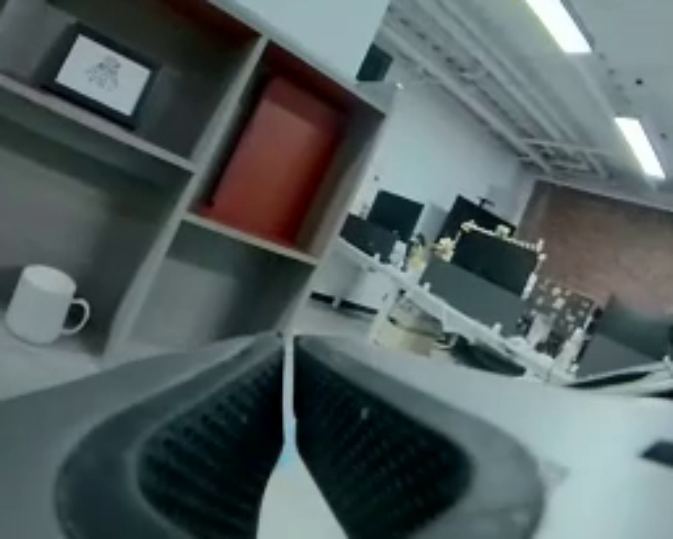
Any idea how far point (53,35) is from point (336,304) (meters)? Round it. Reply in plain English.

The actual distance between point (53,35) and point (336,304) is close to 4.4 meters.

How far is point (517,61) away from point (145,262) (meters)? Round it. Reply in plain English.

The actual distance between point (517,61) and point (145,262) is close to 3.6 meters.

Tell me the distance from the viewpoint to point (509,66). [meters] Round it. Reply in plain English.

In this image, the depth of point (509,66) is roughly 3.0 meters.

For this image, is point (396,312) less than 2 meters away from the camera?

no

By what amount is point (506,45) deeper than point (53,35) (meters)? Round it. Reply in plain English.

Seen from the camera, point (506,45) lies further off than point (53,35) by about 2.5 meters.

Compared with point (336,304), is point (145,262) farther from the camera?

no

